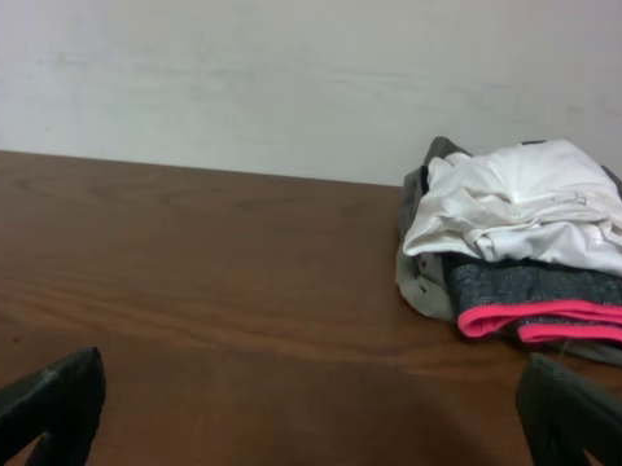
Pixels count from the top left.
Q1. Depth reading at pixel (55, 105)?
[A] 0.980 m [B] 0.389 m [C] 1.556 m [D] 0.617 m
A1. D

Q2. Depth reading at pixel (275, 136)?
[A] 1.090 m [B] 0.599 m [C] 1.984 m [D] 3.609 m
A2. B

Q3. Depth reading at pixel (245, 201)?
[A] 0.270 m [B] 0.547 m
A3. B

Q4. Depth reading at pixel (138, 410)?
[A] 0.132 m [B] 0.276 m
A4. B

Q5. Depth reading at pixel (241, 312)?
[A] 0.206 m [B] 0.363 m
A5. B

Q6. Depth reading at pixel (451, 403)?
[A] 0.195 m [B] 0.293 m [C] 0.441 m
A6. B

